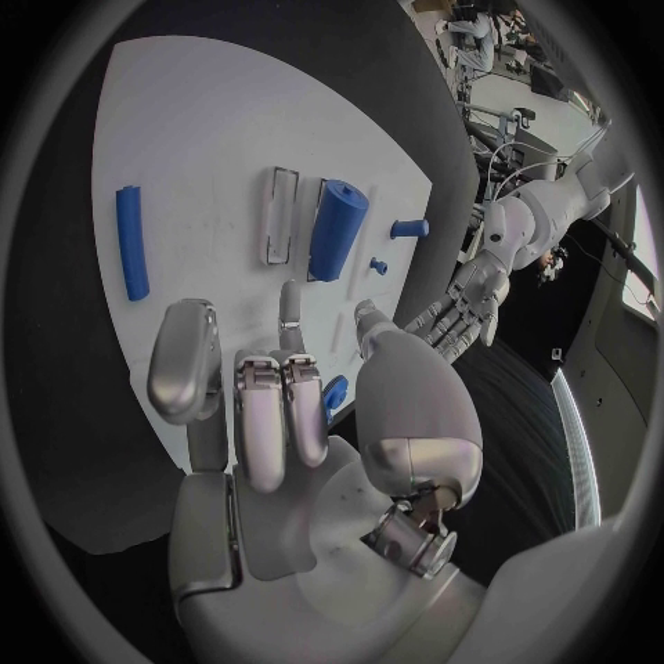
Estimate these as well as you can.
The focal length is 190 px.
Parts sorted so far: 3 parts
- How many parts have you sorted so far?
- 3 parts
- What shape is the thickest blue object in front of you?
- Roughly cylindrical
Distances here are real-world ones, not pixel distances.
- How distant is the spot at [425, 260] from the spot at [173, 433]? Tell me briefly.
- About 47.6 centimeters, straight-line.
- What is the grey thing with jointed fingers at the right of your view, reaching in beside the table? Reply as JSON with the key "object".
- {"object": "robot hand"}
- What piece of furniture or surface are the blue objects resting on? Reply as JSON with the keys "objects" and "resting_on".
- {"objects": "blue objects", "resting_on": "white tabletop"}
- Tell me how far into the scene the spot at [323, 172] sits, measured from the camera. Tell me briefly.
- The spot at [323, 172] sits about 13.1 centimeters away.
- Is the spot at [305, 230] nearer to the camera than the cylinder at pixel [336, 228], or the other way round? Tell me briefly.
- The cylinder at pixel [336, 228] sits closer.
